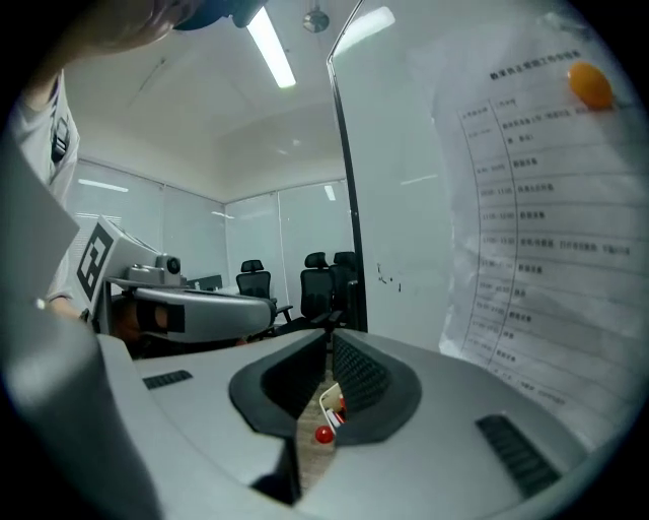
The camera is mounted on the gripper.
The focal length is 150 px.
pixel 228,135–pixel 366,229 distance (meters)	3.64
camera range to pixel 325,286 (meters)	1.70
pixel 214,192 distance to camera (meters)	2.24
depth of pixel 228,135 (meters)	2.21
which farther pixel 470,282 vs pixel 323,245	pixel 323,245
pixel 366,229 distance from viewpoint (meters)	0.22
